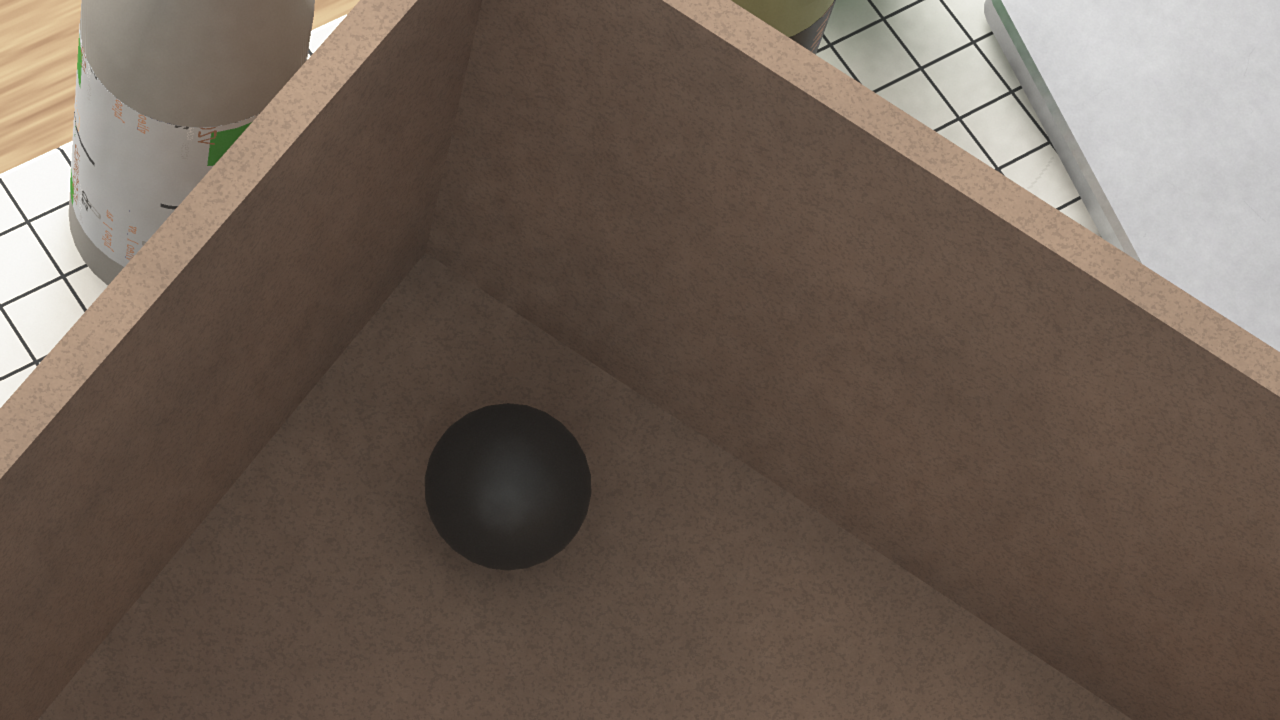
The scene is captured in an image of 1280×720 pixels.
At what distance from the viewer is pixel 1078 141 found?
3.553ft

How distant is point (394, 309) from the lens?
3.386 ft

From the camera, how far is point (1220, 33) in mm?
1109

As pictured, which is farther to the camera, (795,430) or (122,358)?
(795,430)

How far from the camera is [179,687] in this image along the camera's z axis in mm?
971

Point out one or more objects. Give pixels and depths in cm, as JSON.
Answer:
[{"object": "ball", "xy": [507, 486], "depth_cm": 96.7}]

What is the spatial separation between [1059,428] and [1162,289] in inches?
2.53

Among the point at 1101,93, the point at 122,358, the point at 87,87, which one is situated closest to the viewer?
the point at 122,358

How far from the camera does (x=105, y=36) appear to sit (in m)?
0.932

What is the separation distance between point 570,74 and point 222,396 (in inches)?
4.53

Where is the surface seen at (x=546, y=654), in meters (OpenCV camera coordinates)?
(-0.024, 0.076, 0.992)

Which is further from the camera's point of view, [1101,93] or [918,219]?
[1101,93]

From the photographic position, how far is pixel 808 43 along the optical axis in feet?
3.323

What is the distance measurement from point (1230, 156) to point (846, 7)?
11.8 centimetres

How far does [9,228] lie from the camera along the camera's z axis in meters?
1.029

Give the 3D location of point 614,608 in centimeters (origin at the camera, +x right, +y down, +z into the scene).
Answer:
(-0.7, 6.5, 100.1)

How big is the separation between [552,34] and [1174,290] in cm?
16.4

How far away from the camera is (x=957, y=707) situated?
1.003 m
